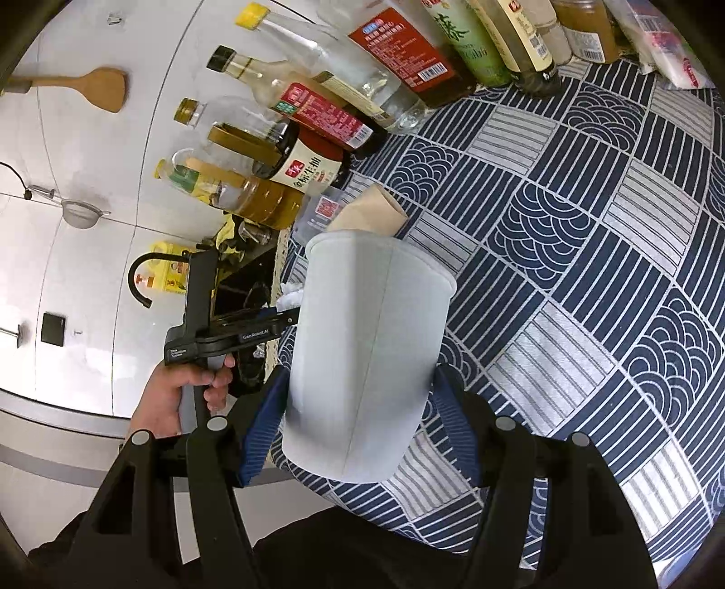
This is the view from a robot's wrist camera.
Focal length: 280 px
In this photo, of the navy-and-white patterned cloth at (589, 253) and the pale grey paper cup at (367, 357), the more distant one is the navy-and-white patterned cloth.
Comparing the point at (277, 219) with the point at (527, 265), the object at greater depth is the point at (277, 219).
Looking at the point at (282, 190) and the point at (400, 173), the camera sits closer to the point at (400, 173).
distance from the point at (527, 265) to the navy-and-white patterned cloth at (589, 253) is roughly 5.2 cm
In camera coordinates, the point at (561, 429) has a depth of 14.0 cm.
